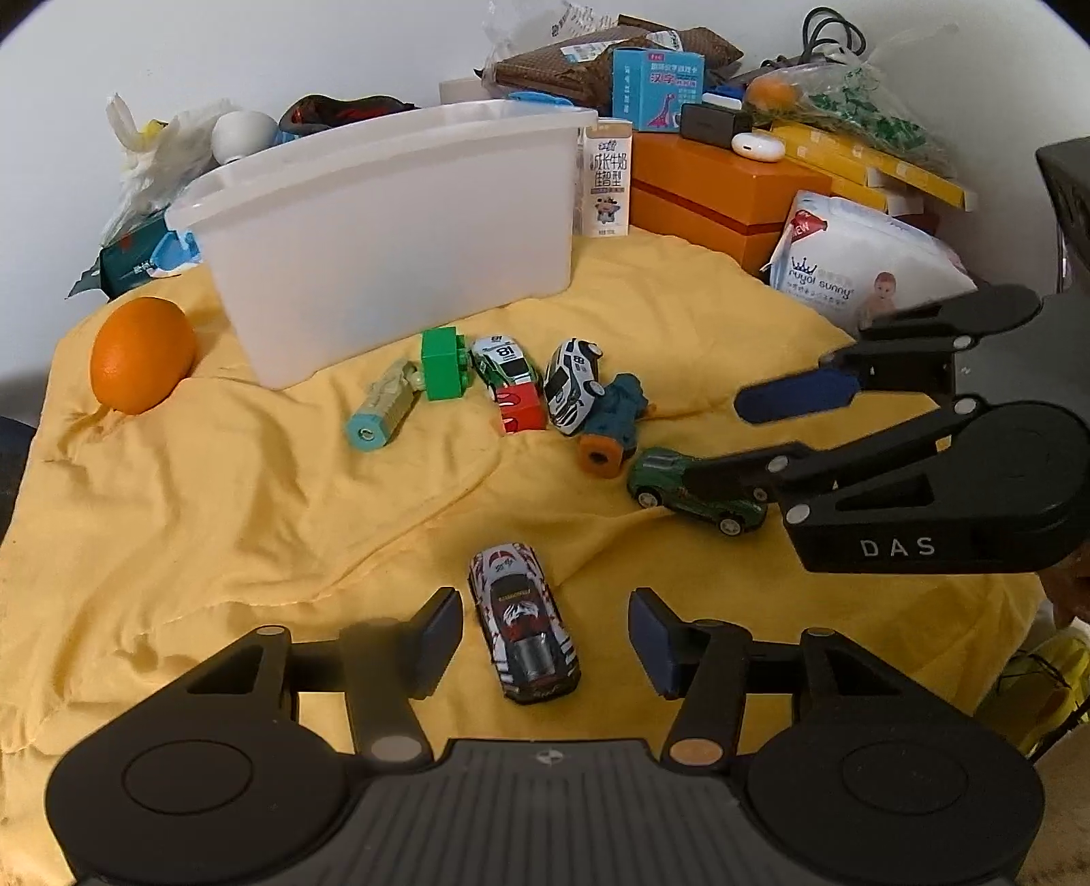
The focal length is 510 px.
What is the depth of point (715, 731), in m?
0.064
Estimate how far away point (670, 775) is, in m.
0.056
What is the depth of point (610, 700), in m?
0.163
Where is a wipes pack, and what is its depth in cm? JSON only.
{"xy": [842, 256], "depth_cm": 29.2}
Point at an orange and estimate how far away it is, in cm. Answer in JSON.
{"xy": [145, 345], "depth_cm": 26.3}
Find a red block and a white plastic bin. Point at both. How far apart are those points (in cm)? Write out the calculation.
Red block: at (520, 404), depth ~ 24.6 cm
White plastic bin: at (353, 238), depth ~ 25.1 cm
Difference in the image plane ~ 14.0 cm
Depth difference = 25.1 - 24.6 = 0.5 cm
Total distance = sqrt(difference in the image plane**2 + depth difference**2) = sqrt(14.0**2 + 0.5**2) = 14.0 cm
